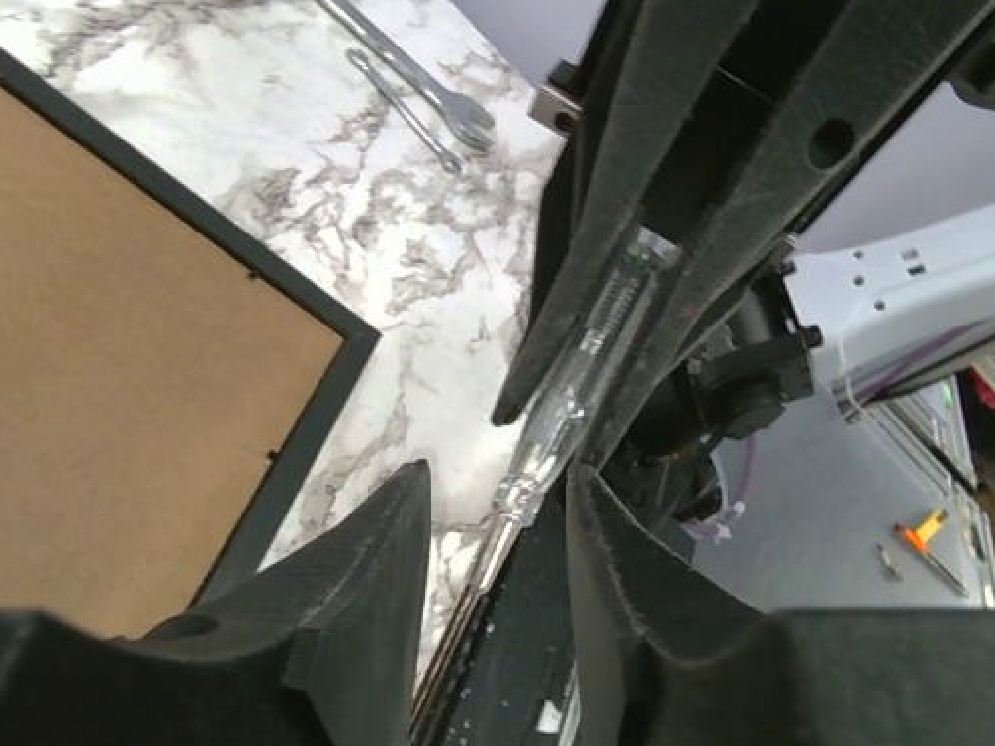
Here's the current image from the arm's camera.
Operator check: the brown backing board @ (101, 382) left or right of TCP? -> left
